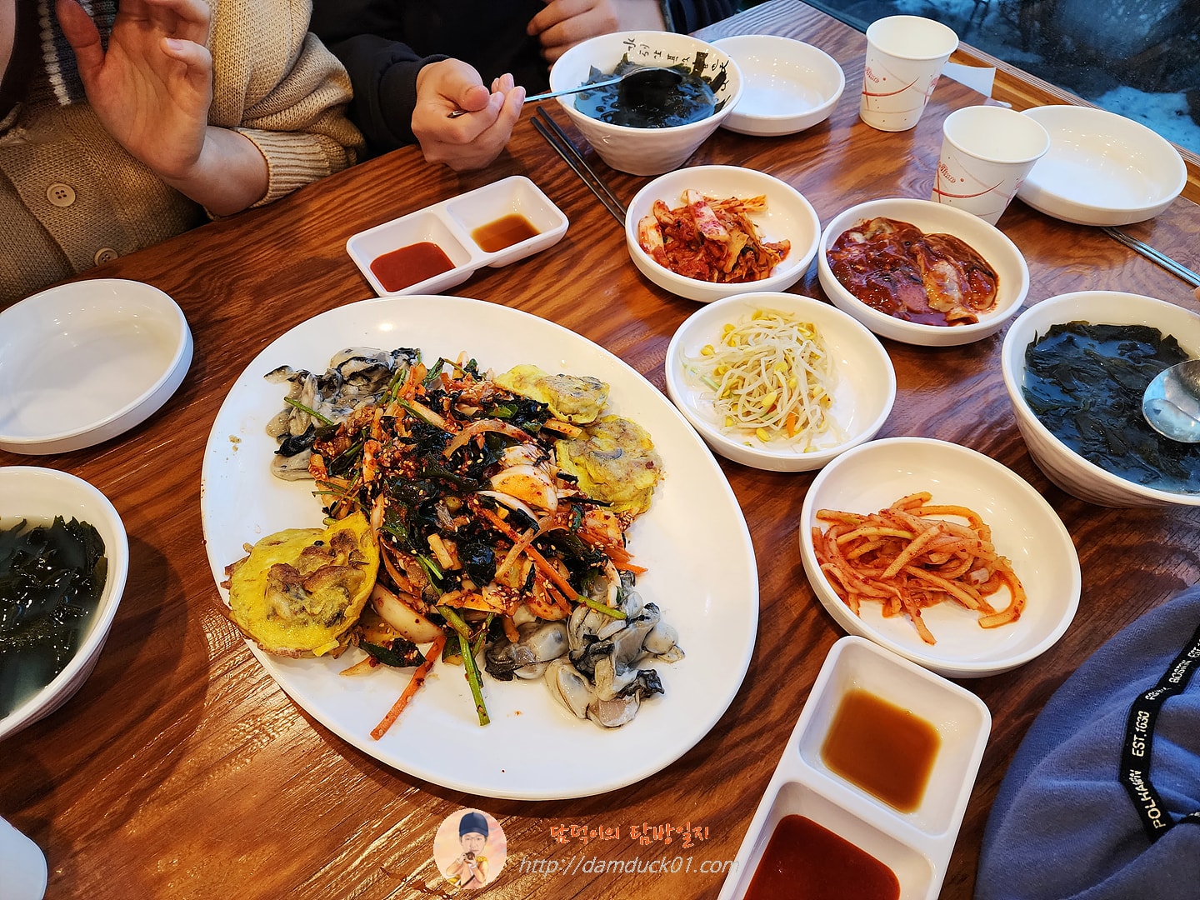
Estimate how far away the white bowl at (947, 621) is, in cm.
43.9
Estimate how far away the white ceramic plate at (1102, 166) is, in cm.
65.3
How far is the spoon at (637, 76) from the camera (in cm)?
62.3
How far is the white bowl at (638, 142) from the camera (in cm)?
65.0
